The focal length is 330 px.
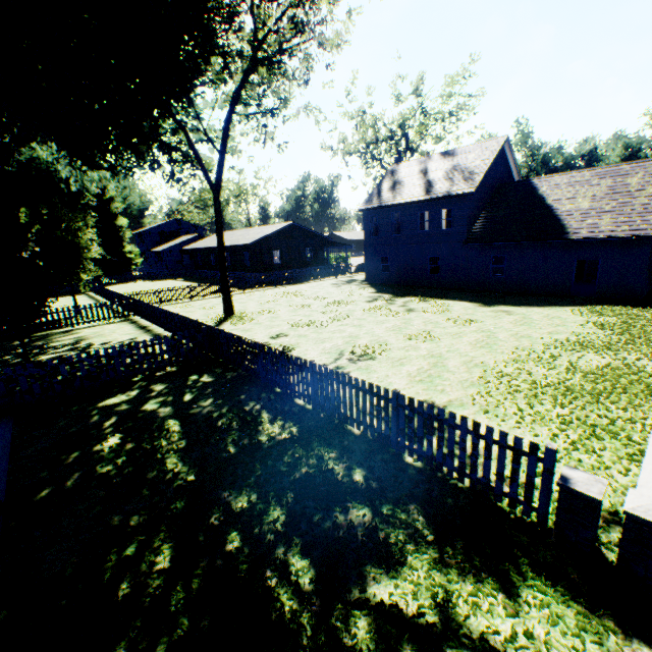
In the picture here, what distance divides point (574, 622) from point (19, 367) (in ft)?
40.8

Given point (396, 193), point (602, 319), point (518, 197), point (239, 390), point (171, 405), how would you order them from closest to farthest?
point (171, 405), point (239, 390), point (602, 319), point (518, 197), point (396, 193)

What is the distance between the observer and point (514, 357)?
34.8 ft

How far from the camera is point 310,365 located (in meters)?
7.96

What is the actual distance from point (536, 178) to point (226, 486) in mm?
29127

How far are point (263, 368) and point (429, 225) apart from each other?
2150 cm

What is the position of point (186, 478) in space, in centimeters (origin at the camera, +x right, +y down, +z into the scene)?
(-255, 279, 598)

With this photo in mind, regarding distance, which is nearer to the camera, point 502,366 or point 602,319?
point 502,366

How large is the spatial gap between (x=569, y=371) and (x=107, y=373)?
593 inches

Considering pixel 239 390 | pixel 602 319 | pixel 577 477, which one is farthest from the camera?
pixel 602 319

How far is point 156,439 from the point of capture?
23.8 ft

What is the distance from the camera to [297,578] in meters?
4.07

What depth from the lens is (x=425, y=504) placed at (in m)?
5.09

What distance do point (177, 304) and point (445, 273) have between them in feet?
70.5

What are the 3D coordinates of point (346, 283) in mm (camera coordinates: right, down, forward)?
(2084, -4219, 32531)

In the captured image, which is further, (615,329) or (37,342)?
(37,342)

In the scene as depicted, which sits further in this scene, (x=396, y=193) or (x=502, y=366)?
(x=396, y=193)

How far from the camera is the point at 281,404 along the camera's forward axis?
8586 mm

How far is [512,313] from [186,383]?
15.6 metres

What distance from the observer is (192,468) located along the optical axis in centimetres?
630

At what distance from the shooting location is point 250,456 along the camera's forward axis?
6496 mm

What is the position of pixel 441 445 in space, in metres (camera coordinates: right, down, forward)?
(1.97, 2.04, 5.54)

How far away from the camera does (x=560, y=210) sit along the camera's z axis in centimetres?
2122
